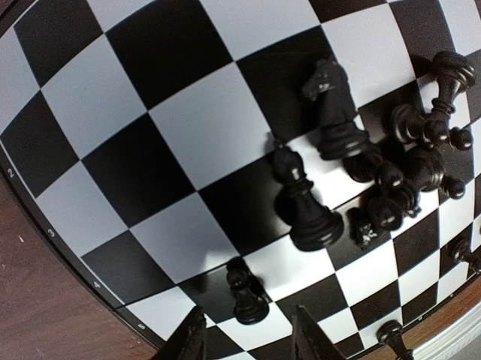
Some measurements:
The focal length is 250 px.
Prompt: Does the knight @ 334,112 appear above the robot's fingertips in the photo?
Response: yes

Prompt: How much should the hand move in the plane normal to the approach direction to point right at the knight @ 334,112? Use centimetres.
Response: right by 2.5 centimetres; up by 7.8 centimetres

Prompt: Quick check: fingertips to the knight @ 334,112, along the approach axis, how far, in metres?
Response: 0.010 metres

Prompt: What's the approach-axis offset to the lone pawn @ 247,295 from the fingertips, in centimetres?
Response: 0.7 centimetres

